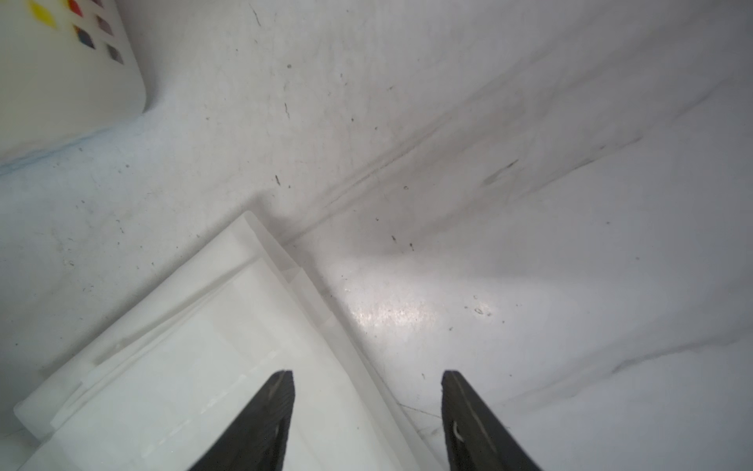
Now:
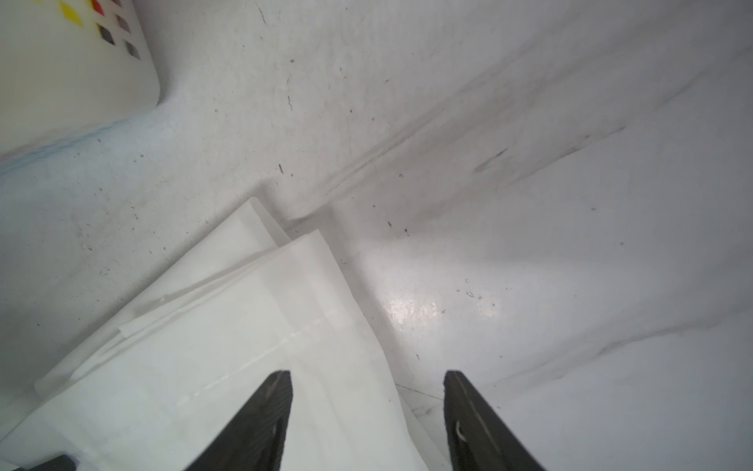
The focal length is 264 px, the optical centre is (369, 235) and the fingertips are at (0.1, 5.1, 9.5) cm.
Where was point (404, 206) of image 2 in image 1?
[409, 220]
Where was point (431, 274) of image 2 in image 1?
[437, 290]
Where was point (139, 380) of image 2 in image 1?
[127, 405]
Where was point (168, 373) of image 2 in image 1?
[157, 398]
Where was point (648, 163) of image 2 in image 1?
[664, 177]
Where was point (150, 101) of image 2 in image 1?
[135, 109]
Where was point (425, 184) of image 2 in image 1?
[432, 196]
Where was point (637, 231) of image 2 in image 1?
[651, 246]
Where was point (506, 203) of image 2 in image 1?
[517, 216]
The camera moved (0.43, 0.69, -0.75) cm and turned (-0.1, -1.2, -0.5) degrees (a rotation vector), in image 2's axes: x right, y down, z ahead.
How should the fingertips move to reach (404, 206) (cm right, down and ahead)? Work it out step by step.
Match in image 1: (409, 220)
Lens distortion: small, but non-square pixels can throw off triangulation
Estimated depth: about 13.7 cm
Right of the camera = (x - centre x) * depth / focal length = (404 - 369) * 13.7 / 264 = 1.8 cm
Down from the camera = (y - centre y) * depth / focal length = (206 - 235) * 13.7 / 264 = -1.5 cm
Offset = (right, down, depth) - fingertips = (1.8, -1.5, 13.7) - (0.1, 5.1, 9.5) = (1.7, -6.6, 4.2) cm
Between the fingers? no
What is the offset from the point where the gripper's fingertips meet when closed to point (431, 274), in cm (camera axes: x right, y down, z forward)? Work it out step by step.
Match in image 1: (437, 290)
Lens distortion: small
Corrected for the turn = (437, 290) rotated by (0.1, 1.2, 0.5) degrees = (442, 290)
Parallax in y = 290 - 274 = 16 px
Pixels from centre = 290 - 235 = 55 px
Depth = (focal length * move down - pixels from centre * move ahead) / parallax = (264 * 0.69 - 55 * (-0.75)) / 16 = (182.16 - (-41.25)) / 16 = 223.41 / 16 = 14.0 cm
Right of the camera: about 3.3 cm
Down from the camera: about 1.9 cm
Offset = (right, down, depth) - fingertips = (3.3, 1.9, 14.0) - (0.1, 5.1, 9.5) = (3.2, -3.2, 4.5) cm
Between the fingers? no
